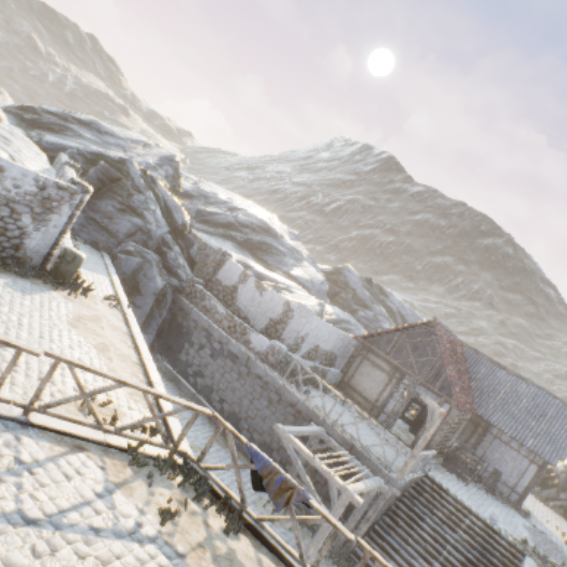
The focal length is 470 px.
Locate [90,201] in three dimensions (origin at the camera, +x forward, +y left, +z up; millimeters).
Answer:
(23966, 10064, 4275)

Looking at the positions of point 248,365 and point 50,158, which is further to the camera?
point 50,158

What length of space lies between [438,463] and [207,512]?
17921 millimetres

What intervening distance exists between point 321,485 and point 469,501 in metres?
6.98

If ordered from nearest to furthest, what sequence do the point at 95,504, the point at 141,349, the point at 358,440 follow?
the point at 95,504
the point at 141,349
the point at 358,440

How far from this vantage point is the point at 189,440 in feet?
59.8

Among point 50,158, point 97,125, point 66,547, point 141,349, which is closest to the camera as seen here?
point 66,547

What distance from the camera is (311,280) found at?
1467 inches

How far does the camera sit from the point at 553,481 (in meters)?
33.0

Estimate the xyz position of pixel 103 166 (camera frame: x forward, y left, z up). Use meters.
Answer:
(23.94, 9.39, 6.10)

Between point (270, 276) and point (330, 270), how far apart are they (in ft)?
51.8

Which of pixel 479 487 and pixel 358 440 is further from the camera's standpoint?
pixel 479 487

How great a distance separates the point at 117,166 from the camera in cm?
2488

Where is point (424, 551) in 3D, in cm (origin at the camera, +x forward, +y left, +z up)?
(1777, -517, -989)

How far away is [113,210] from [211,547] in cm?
1933

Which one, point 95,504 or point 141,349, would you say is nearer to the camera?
point 95,504

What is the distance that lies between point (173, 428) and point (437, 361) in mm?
16102

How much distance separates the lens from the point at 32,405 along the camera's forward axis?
7897 millimetres

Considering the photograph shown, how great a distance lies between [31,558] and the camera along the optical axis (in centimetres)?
566

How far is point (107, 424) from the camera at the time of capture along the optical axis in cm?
898

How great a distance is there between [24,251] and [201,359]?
10.5 m

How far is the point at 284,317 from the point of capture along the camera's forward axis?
885 inches

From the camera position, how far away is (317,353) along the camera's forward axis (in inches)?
945
